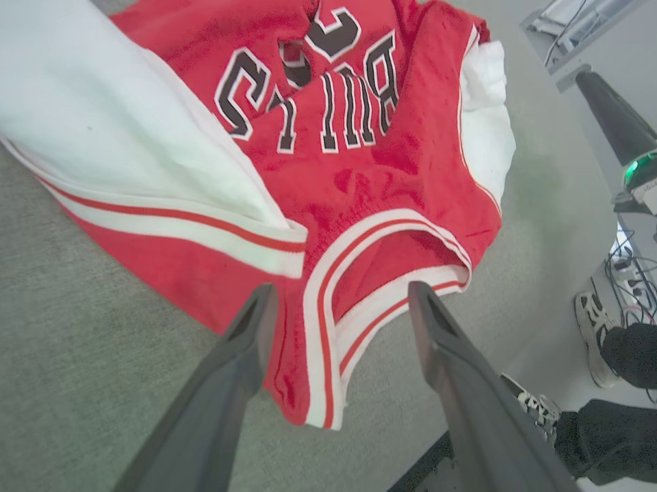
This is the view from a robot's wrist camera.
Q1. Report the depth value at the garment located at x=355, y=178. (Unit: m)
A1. 0.19

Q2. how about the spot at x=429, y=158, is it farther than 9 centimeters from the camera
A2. yes

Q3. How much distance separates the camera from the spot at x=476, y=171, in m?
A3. 0.28

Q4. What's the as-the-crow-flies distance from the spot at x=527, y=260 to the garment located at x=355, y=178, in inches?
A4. 8

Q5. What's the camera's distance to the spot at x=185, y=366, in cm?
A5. 15

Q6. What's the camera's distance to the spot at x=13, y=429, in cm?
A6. 12

